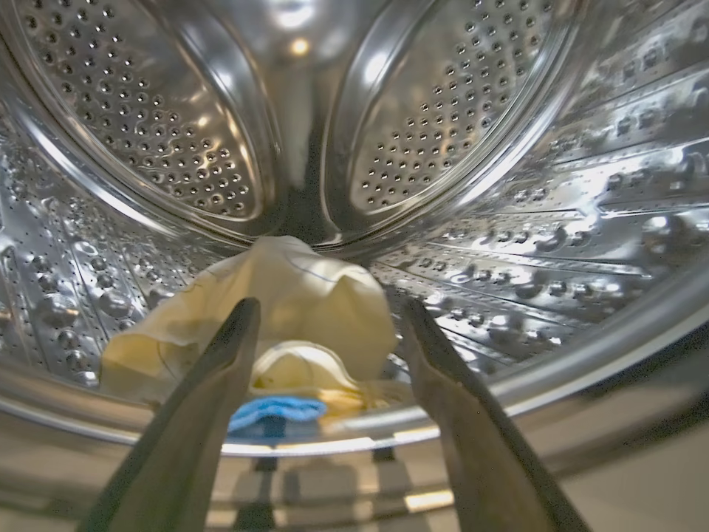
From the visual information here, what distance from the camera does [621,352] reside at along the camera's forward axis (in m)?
0.140

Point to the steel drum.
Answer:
[141, 133]

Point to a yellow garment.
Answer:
(318, 276)

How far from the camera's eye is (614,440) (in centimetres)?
13.4

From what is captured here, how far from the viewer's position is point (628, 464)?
12.7 centimetres

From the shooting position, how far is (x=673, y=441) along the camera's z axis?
122mm

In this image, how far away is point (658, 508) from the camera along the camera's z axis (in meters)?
0.115
